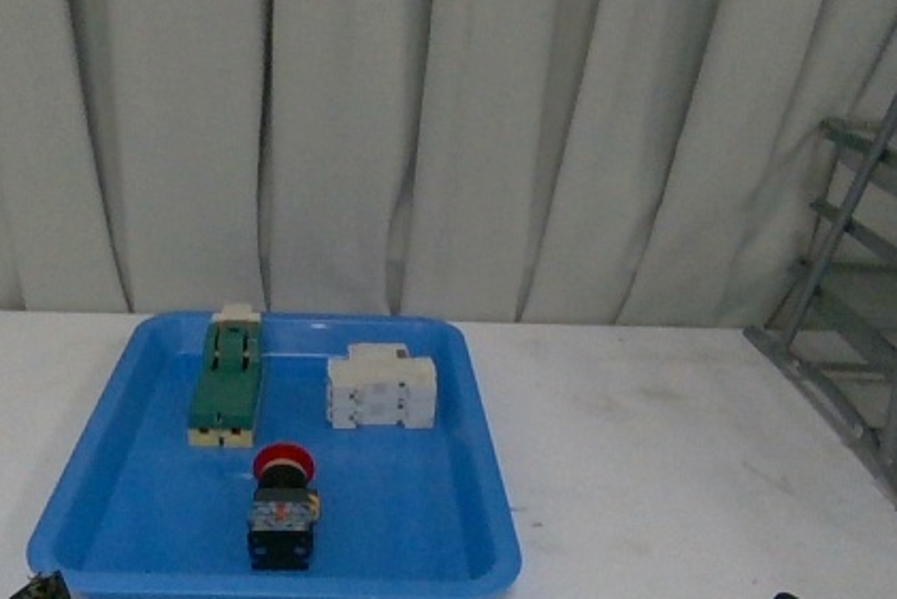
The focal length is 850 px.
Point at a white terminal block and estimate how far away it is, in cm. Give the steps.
Location: (380, 384)
Opposite edges: (329, 385), (435, 385)
Span in pixels = 435 - 329 = 106 px
Real span ≈ 7.5 cm
Distance from the camera = focal length * real span / span in pixels = 850 * 7.5 / 106 = 60.1 cm
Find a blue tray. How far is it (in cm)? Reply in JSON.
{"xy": [143, 521], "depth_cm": 52.5}
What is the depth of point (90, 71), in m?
0.659
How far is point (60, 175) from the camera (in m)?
0.694
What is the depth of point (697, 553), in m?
0.513
